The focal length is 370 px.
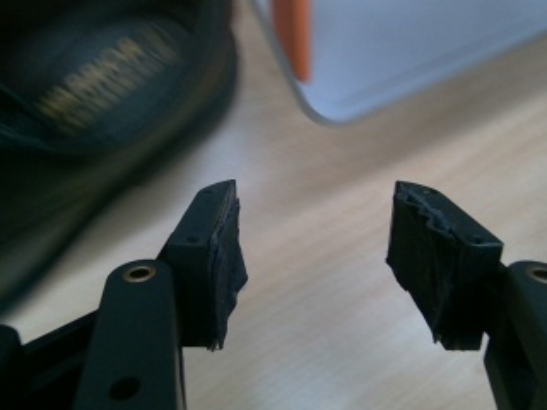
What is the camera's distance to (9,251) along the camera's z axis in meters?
0.182

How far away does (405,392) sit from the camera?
222mm

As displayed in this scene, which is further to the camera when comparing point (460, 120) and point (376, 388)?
point (460, 120)

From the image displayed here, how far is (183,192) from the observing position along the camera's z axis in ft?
0.680

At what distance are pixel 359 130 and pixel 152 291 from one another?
0.634 feet

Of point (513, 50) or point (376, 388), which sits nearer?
point (376, 388)

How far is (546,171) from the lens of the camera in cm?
26.2

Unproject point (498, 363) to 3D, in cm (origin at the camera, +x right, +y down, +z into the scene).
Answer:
(4.3, 3.1, 7.0)

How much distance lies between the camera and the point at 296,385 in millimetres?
210

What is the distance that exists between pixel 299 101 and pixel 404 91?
0.067 meters

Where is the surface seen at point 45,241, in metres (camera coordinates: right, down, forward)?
(-0.116, 0.019, 0.190)

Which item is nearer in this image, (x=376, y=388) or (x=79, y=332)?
(x=79, y=332)

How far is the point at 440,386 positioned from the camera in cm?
22.8

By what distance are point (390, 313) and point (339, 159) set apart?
0.327 ft

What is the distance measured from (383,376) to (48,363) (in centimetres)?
20.2

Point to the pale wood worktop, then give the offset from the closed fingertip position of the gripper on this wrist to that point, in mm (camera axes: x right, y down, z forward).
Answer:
[394,171], offset (66, -23, 125)

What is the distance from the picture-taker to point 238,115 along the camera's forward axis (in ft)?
0.715

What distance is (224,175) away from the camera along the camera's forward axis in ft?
0.700
